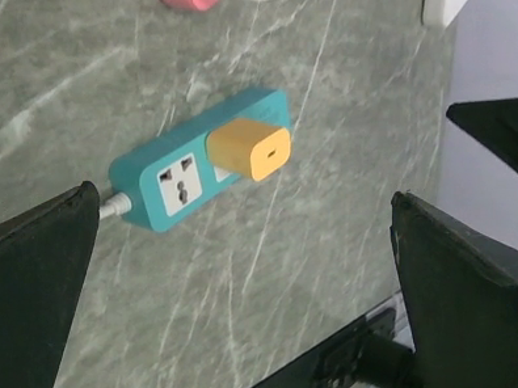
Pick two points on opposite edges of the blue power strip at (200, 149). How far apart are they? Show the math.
True span ≈ 5.5 cm
Edges: (186, 122), (222, 189)
Apparent span = √((222 - 186)² + (189 - 122)²) = 76 px
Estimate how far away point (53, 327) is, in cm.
11.9
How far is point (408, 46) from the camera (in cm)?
68.3
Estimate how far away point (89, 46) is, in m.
0.313
